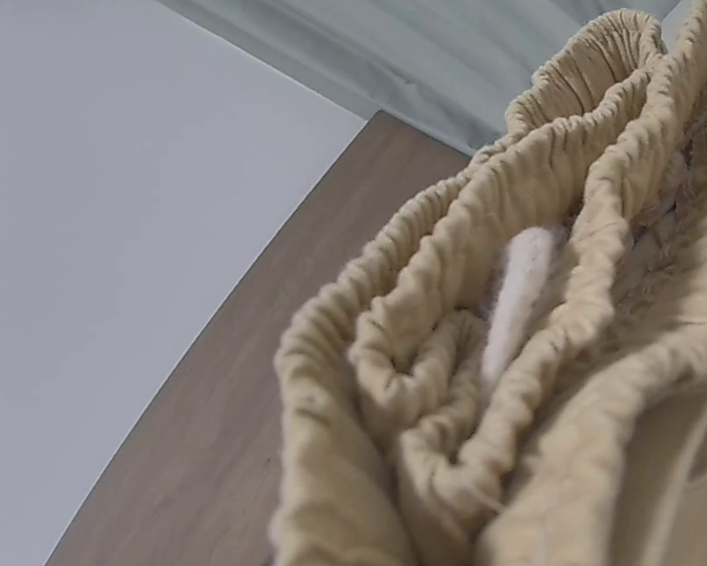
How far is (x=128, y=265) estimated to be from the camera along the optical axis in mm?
1066

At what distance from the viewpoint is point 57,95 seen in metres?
1.20

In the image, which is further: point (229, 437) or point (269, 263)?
point (269, 263)

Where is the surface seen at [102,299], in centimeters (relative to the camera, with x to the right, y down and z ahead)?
(-57.2, 5.2, 102.1)

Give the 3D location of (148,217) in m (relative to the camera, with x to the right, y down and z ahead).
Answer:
(-0.520, -0.149, 1.127)

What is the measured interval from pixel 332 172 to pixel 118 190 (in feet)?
1.86

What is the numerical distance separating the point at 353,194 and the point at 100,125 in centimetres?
75.4

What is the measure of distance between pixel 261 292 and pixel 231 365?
17.7 cm

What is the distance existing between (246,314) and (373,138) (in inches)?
24.62

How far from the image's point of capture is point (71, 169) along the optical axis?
113.2 centimetres

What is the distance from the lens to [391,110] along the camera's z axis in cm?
131.1

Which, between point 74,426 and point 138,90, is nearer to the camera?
point 74,426

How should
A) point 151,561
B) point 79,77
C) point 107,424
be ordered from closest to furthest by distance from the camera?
point 151,561 < point 107,424 < point 79,77

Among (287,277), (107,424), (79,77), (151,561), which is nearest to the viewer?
(151,561)

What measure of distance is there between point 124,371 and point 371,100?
0.97 metres

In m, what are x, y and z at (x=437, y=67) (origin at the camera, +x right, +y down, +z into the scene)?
(0.222, -0.591, 1.159)

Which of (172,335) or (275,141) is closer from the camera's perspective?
(172,335)

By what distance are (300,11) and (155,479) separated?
122.2 cm

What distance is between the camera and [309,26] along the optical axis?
4.058ft

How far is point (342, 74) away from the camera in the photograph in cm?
129.1

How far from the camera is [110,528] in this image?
809 millimetres

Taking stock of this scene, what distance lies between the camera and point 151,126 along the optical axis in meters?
1.24

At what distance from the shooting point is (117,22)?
1.35 metres
